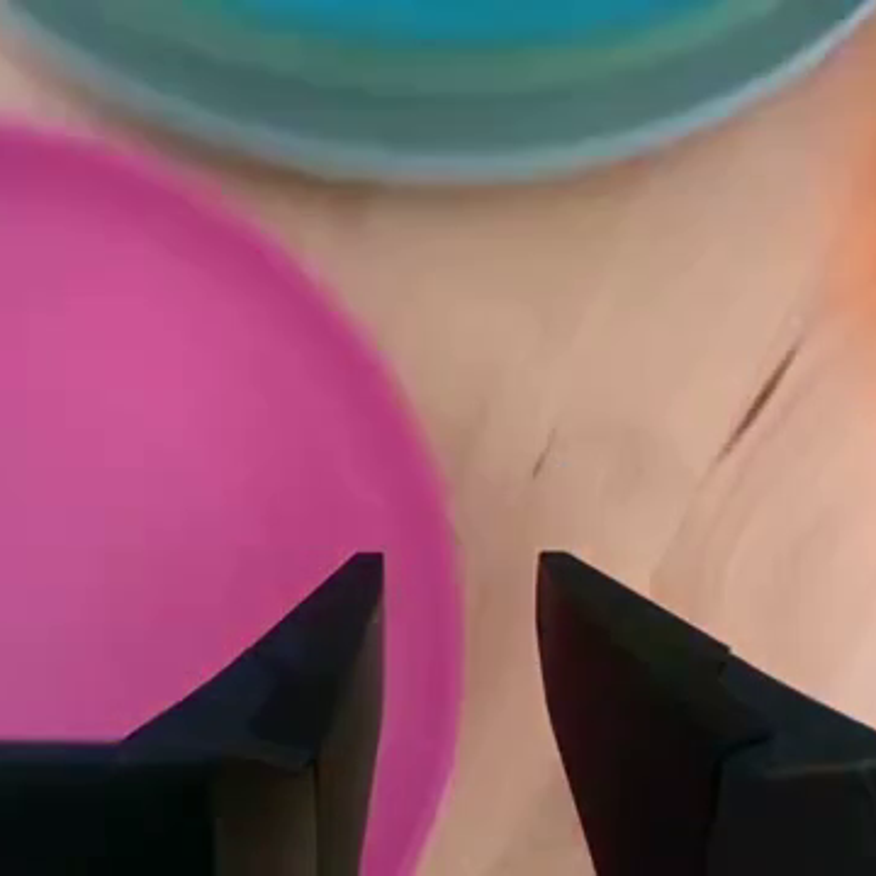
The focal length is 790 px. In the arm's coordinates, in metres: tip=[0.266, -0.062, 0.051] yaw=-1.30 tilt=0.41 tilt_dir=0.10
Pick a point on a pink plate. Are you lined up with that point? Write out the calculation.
Pink plate: at (6, 434)
Spot straight below the gripper: (416, 551)
Offset right in the image ≈ -0.085 m
Offset up in the image ≈ 0.025 m
Image right, in the arm's axes = (cos(yaw), sin(yaw)) = (cos(-1.30), sin(-1.30)) = (0.267, -0.964)
Image up, in the arm's axes = (-sin(yaw), cos(yaw)) = (0.964, 0.267)
Move = offset right × image right + offset up × image up = -0.085 × (0.267, -0.964) + 0.025 × (0.964, 0.267) = (0.001, 0.089) m
Target = tip + move = (0.266, -0.062) + (0.001, 0.089) = (0.267, 0.027) m
Distance to move = √(0.001² + 0.089²) = 0.089 m
Lined up (within 0.02 m)? 0.089 ≥ 0.02, so no
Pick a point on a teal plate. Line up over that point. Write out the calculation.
Teal plate: at (341, 132)
Spot straight below the gripper: (416, 551)
Offset right in the image ≈ -0.014 m
Offset up in the image ≈ 0.083 m
Image right, in the arm's axes = (cos(yaw), sin(yaw)) = (cos(-1.30), sin(-1.30)) = (0.267, -0.964)
Image up, in the arm's axes = (-sin(yaw), cos(yaw)) = (0.964, 0.267)
Move = offset right × image right + offset up × image up = -0.014 × (0.267, -0.964) + 0.083 × (0.964, 0.267) = (0.076, 0.036) m
Target = tip + move = (0.266, -0.062) + (0.076, 0.036) = (0.342, -0.026) m
Distance to move = √(0.076² + 0.036²) = 0.084 m
Lined up before the move (within 0.02 m)? 0.084 ≥ 0.02, so no
